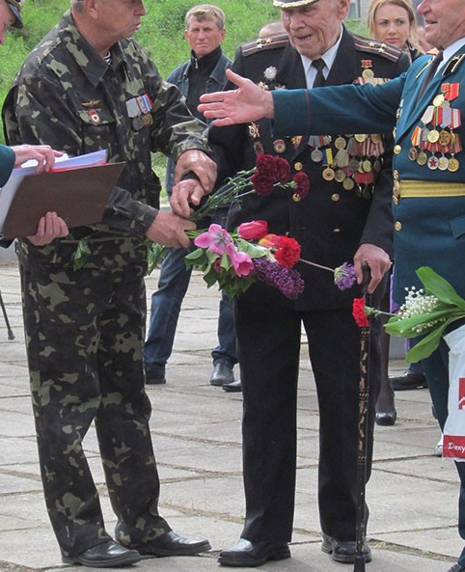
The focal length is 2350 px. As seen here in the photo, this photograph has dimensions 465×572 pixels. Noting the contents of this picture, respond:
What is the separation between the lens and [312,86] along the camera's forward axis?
27.7 ft

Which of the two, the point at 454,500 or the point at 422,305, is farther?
the point at 454,500

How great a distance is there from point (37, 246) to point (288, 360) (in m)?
1.00

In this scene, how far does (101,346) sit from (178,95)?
3.25 feet

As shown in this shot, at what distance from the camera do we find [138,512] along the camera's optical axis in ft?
28.0

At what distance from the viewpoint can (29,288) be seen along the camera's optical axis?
8322mm

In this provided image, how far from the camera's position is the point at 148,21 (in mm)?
63072

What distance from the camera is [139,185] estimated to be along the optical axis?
849cm

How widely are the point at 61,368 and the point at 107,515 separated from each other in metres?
1.32

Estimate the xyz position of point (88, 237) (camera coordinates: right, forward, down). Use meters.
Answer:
(-0.50, 8.15, -0.17)

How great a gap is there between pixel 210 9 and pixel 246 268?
8442mm

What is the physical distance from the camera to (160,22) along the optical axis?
207 ft

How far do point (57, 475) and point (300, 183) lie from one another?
1.34m

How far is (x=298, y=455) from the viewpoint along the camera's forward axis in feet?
36.9

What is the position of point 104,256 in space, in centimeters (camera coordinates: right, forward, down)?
(-45, 827, -11)

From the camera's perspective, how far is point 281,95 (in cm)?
808

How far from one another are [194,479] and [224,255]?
2.57 m

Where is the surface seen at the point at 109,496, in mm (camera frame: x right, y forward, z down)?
(-459, 8791, 784)

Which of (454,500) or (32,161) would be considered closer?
(32,161)

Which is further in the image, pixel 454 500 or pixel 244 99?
pixel 454 500

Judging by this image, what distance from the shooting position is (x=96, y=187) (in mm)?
7749
